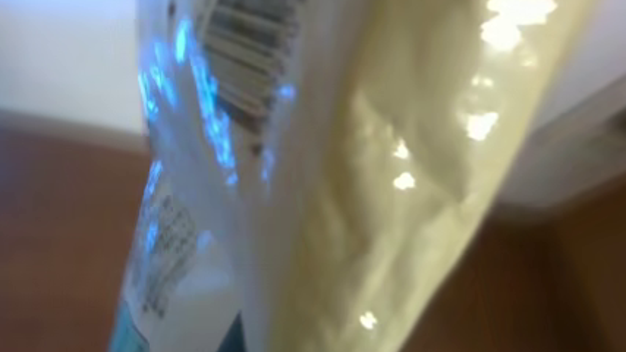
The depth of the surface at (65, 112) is 0.388 meters.
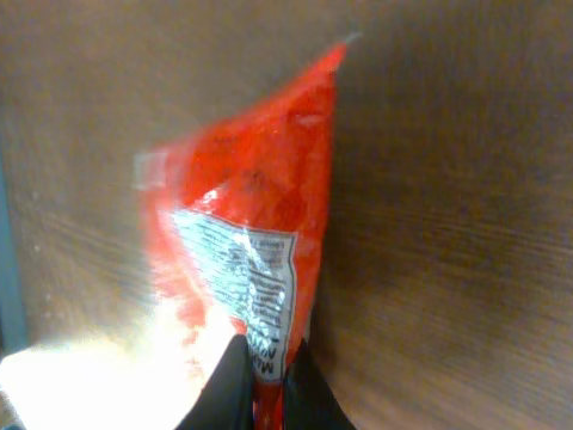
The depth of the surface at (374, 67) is 0.108 meters.
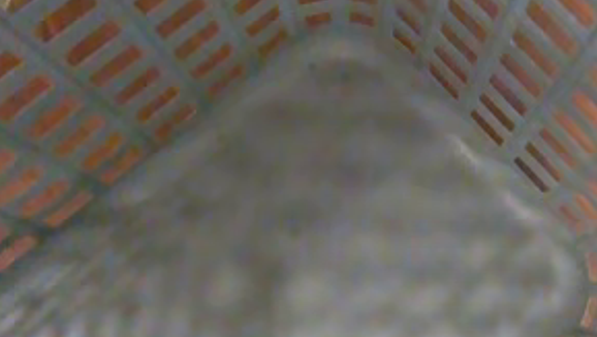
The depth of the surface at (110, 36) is 0.304 meters.
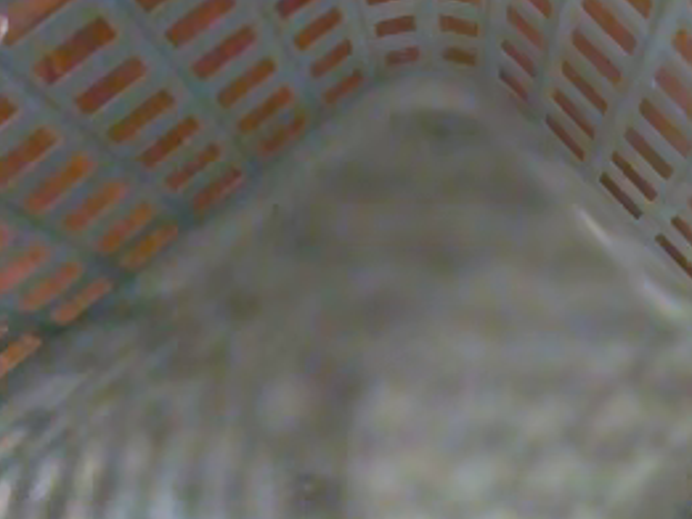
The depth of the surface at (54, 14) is 0.265 meters.
